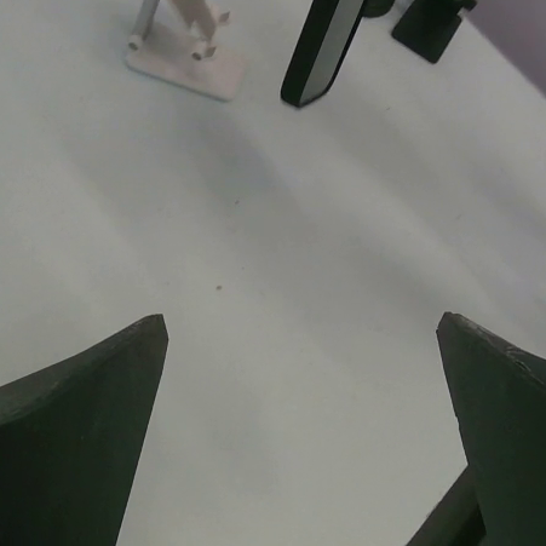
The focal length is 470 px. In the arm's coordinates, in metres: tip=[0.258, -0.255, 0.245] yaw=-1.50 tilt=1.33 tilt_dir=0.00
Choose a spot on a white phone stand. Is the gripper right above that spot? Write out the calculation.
White phone stand: pixel (218, 73)
Where the gripper would land: (215, 410)
Gap right in the picture ~ -0.023 m
Gap up in the picture ~ 0.329 m
Picture right, in the arm's axes = (cos(yaw), sin(yaw)) = (cos(-1.50), sin(-1.50)) = (0.071, -0.997)
Picture up, in the arm's axes = (-sin(yaw), cos(yaw)) = (0.997, 0.071)
Move = gap right * picture right + gap up * picture up = -0.023 * (0.071, -0.997) + 0.329 * (0.997, 0.071) = (0.326, 0.046) m
Target = tip + move = (0.258, -0.255) + (0.326, 0.046) = (0.584, -0.209) m
Length of the move = sqrt(0.326**2 + 0.046**2) = 0.329 m
Lined up (within 0.02 m)? 0.329 >= 0.02, so no
